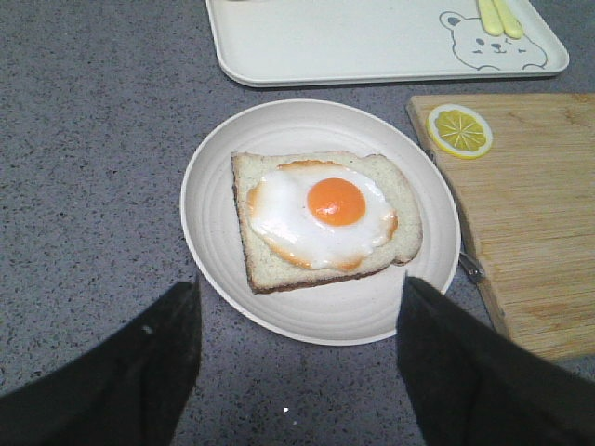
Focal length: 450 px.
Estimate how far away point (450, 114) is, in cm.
40.4
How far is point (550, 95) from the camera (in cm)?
45.4
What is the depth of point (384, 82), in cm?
43.8
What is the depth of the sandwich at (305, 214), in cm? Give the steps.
Actual size ≈ 13.6 cm
Opposite edges: (239, 225), (415, 197)
Size in the image = √((415 − 239)² + (225 − 197)²) = 178 px
Distance = focal length × actual size ÷ size in the image = 450 × 13.6 ÷ 178 = 34.4 cm
